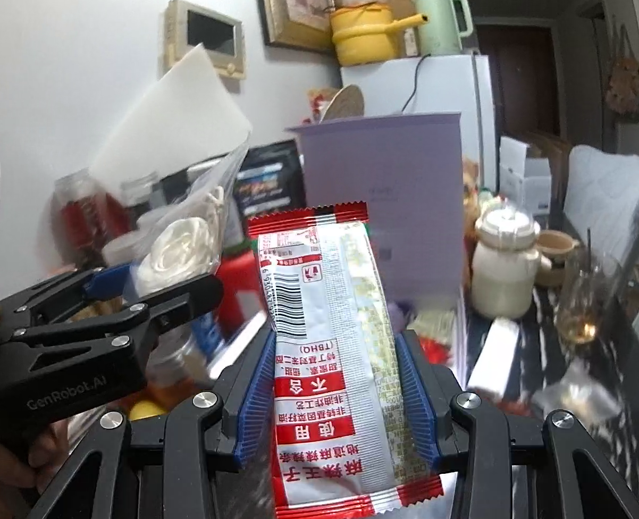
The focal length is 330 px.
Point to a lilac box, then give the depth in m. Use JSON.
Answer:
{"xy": [387, 184], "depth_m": 0.426}

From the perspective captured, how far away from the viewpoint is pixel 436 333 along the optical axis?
0.401m

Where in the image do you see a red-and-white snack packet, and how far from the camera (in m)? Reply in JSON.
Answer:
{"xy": [328, 356], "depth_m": 0.115}

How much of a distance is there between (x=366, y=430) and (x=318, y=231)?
0.087 metres

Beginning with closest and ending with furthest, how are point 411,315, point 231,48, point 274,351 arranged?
point 274,351
point 411,315
point 231,48

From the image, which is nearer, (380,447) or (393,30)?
(380,447)

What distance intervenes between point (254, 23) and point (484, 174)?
2.798 ft

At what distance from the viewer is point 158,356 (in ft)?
1.021

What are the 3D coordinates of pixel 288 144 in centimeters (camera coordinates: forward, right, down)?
(47.9, -4.9, -17.5)

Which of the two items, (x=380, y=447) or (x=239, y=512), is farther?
(x=239, y=512)

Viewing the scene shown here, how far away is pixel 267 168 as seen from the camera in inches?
18.78

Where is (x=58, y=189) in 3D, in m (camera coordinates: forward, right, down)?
(0.325, -0.348, -0.089)

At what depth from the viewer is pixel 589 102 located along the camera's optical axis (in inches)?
80.74

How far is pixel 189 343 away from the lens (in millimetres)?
329

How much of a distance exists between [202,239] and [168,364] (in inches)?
8.13

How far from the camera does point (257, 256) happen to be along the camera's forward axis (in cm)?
14.5

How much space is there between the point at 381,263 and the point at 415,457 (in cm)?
38.3

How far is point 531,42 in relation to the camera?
247.9cm

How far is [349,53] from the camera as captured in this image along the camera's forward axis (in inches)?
36.86

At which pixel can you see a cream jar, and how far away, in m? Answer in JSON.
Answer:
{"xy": [503, 270], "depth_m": 0.378}

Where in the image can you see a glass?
[582, 296]
